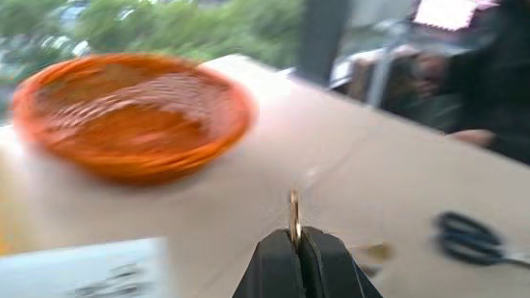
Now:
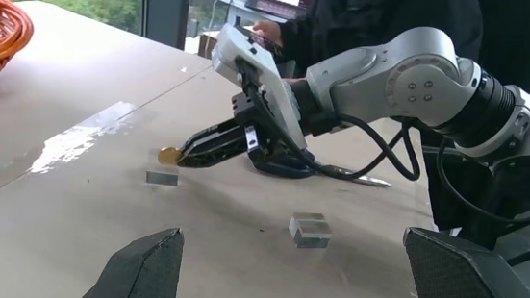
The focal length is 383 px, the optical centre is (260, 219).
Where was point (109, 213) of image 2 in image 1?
hidden
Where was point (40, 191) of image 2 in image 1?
hidden
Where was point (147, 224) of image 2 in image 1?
out of view
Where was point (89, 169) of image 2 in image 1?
hidden
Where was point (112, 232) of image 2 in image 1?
out of view
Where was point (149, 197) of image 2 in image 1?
hidden
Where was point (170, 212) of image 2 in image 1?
out of view
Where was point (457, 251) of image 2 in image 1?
on the gripper
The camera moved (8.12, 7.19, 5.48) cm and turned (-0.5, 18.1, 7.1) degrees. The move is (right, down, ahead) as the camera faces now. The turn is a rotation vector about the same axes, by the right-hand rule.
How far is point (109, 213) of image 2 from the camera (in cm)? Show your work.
Match in image 1: hidden, so can't triangulate
Estimated depth ≈ 30.1 cm
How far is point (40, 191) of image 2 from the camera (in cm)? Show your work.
Match in image 1: hidden, so can't triangulate
Estimated depth ≈ 30.2 cm
